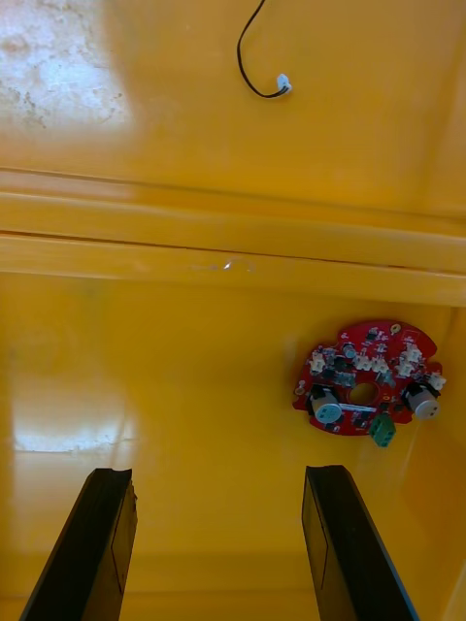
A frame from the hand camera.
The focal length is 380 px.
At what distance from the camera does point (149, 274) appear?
I'd say 15.2 cm.
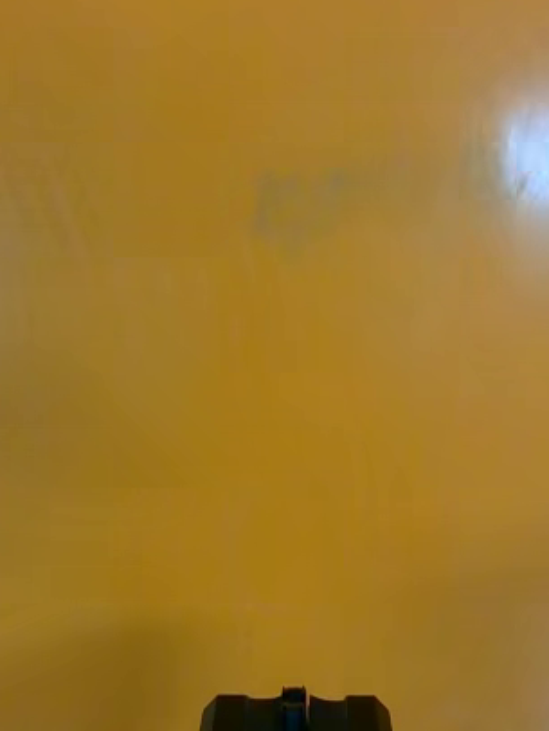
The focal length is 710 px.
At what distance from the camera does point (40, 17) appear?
I'd say 13.3 cm.
